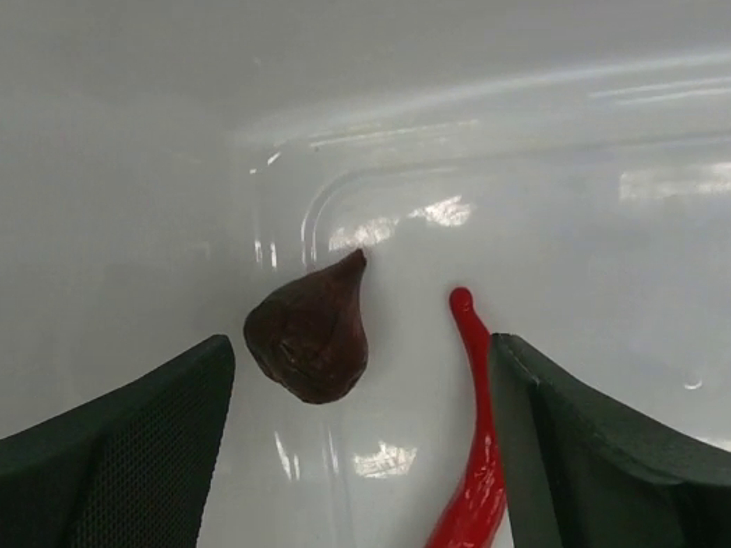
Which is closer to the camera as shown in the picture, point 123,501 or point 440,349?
point 123,501

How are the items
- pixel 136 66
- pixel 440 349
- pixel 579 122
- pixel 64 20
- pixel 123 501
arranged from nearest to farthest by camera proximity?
1. pixel 123 501
2. pixel 64 20
3. pixel 136 66
4. pixel 579 122
5. pixel 440 349

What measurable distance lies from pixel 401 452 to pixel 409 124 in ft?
0.47

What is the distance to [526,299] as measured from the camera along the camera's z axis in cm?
25.0

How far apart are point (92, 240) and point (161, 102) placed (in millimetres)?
53

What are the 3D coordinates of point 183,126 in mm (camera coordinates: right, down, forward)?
(-66, -53, 221)

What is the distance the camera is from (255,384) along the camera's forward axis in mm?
279

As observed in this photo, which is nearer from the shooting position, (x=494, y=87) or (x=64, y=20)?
(x=64, y=20)

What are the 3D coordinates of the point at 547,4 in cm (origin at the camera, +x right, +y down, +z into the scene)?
(6.2, -9.2, 20.3)

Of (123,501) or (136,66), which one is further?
(136,66)

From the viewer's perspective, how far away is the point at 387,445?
270mm

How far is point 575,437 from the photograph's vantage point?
83 millimetres

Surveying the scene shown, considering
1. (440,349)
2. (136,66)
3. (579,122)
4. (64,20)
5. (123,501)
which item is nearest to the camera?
(123,501)

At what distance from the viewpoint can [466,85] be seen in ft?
0.81

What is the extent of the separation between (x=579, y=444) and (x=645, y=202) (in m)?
0.18

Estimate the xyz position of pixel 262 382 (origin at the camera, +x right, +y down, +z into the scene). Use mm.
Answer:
(-47, 50, 279)

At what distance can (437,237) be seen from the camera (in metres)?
0.26

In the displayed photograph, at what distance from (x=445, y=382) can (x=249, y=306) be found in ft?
0.31

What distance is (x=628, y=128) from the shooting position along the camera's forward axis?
235 millimetres

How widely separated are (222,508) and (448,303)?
14.7cm

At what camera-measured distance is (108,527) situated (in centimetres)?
8.3

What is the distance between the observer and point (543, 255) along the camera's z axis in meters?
0.25

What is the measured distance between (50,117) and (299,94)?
0.10 meters
